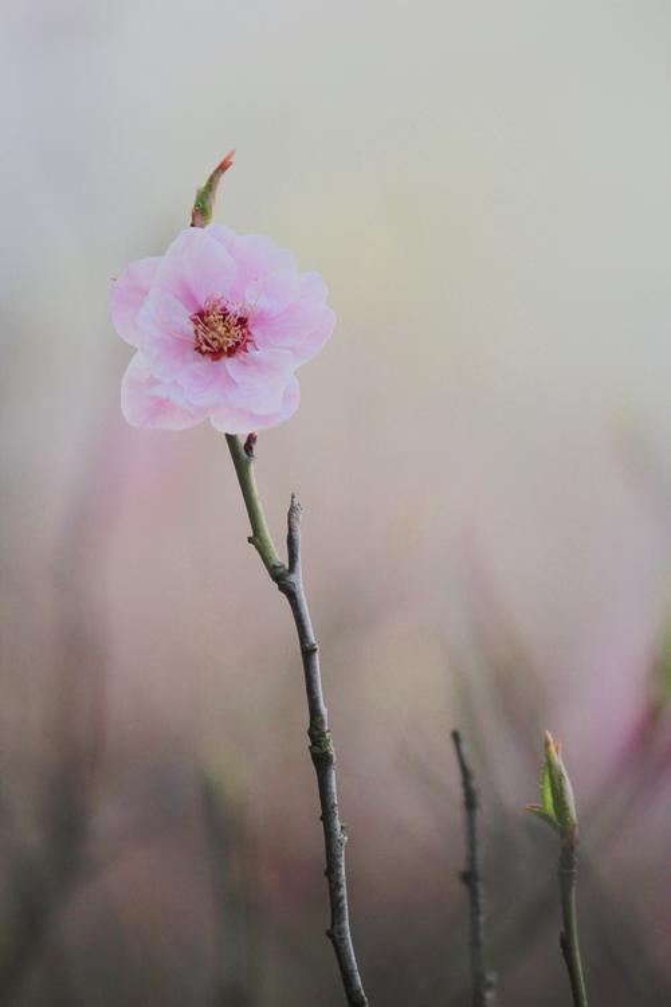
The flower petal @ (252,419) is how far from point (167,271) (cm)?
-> 3.1 cm
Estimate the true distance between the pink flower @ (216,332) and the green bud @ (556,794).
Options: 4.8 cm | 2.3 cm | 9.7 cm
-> 9.7 cm
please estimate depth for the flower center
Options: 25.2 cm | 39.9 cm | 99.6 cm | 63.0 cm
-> 25.2 cm
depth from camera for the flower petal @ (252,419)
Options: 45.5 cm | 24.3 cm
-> 24.3 cm
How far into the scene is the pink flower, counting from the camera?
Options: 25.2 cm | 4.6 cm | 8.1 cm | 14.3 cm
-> 25.2 cm
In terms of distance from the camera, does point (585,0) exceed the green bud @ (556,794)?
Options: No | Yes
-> Yes
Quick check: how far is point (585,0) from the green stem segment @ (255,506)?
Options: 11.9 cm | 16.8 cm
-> 16.8 cm
